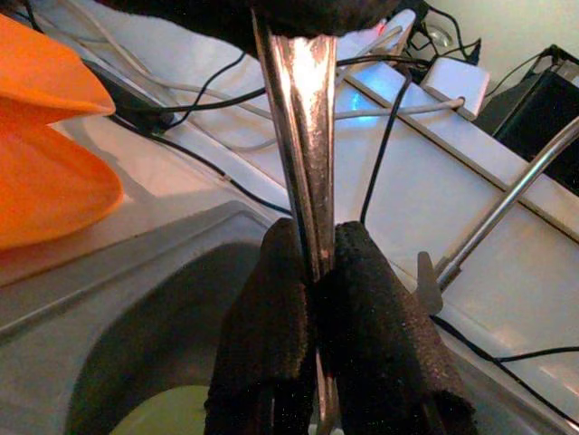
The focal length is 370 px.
> Depth of the silver metal utensil seen at column 303, row 136 from the viewer? Give it in millimetres.
approximately 64 mm
> What distance separates pixel column 21, row 181 from the camera? Give it in millimetres.
approximately 202 mm
> So which is further, pixel column 45, row 401 or pixel column 517, row 125?
pixel column 517, row 125
> Compute the depth of pixel column 570, row 384 in camera coordinates. Give it in millimetres.
approximately 501 mm
> Quick one: pixel column 553, row 401 nearer the lens than pixel column 309, row 237?
no
> Distance from camera to pixel column 458, row 98: does it exceed 620 mm?
no
> Pixel column 309, row 237 to the silver metal utensil seen at column 303, row 136, how far? Give it in millimetres.
approximately 19 mm
